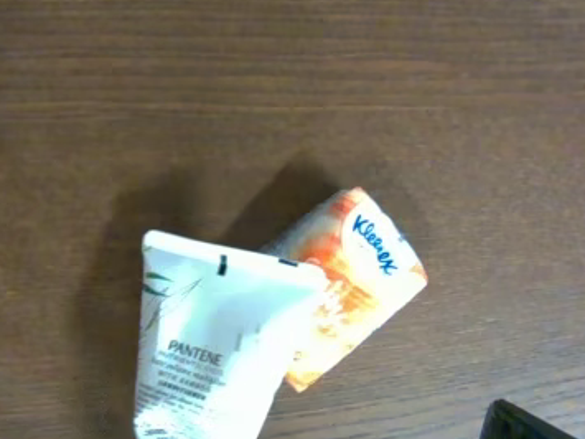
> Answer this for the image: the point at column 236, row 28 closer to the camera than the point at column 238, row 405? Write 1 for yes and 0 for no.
0
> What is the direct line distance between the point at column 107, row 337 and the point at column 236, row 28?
roughly 15.1 cm
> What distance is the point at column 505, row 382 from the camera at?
roughly 26.8 cm
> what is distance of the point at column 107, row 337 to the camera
roughly 22.5 cm
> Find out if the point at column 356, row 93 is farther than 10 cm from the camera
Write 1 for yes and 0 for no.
1
